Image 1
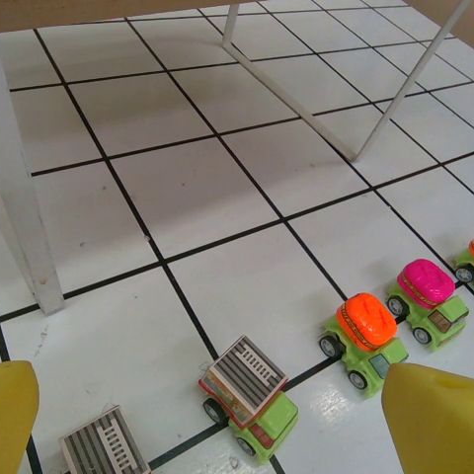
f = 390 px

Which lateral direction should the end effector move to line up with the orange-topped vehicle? right
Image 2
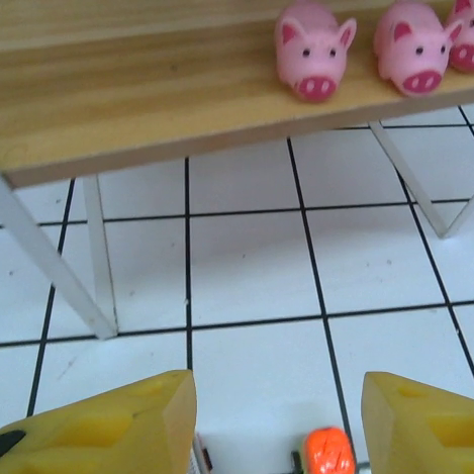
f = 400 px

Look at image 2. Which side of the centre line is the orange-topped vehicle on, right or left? right
